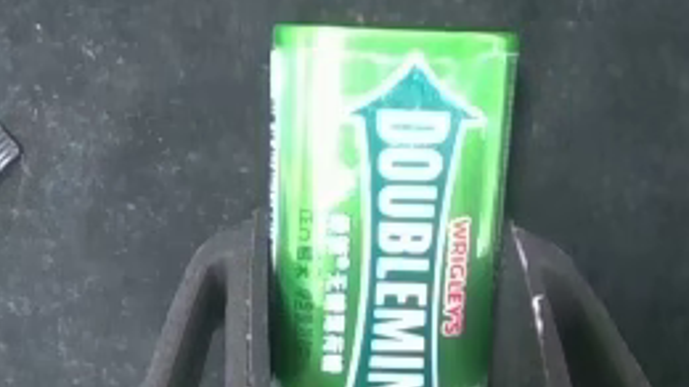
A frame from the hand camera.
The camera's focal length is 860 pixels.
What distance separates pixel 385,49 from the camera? Maybe 106 millimeters.
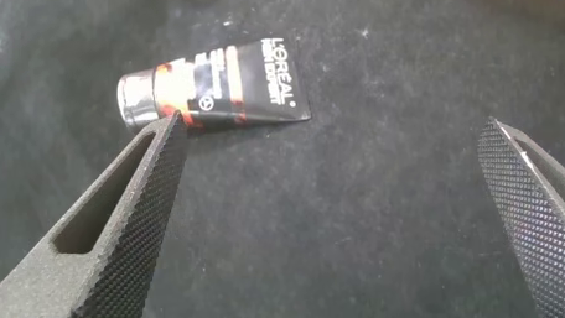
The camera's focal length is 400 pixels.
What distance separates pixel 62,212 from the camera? Maybe 349 millimeters.
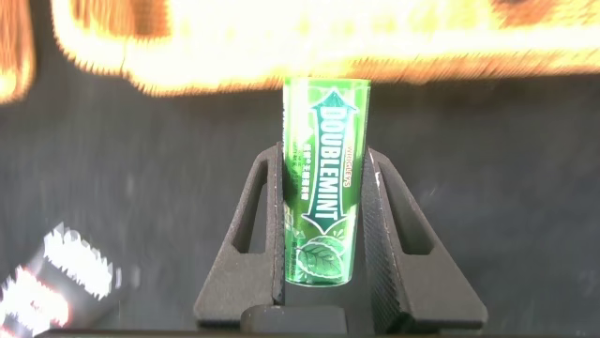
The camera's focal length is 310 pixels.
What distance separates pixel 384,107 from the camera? Maybe 225 millimeters.
